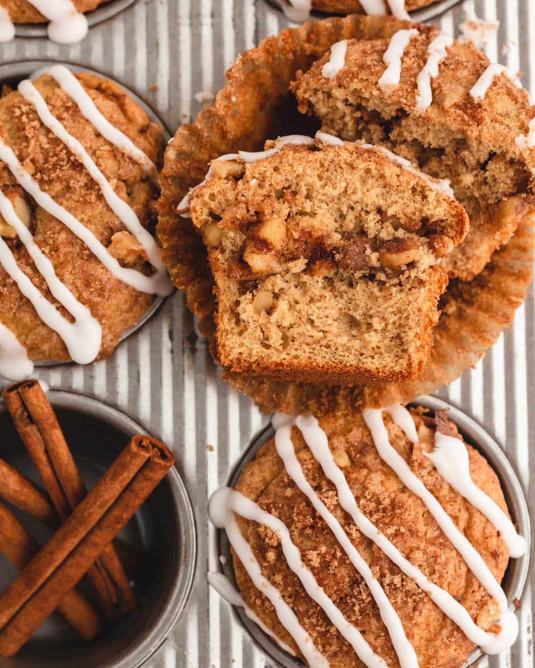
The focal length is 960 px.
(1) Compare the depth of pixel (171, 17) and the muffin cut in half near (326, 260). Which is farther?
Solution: Pixel (171, 17)
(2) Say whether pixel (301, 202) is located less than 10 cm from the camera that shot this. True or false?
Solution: False
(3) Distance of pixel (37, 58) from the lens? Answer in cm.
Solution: 27.4 cm
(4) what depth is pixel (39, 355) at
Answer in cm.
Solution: 26.8 cm
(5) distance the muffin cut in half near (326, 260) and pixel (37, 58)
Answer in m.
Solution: 0.107 m
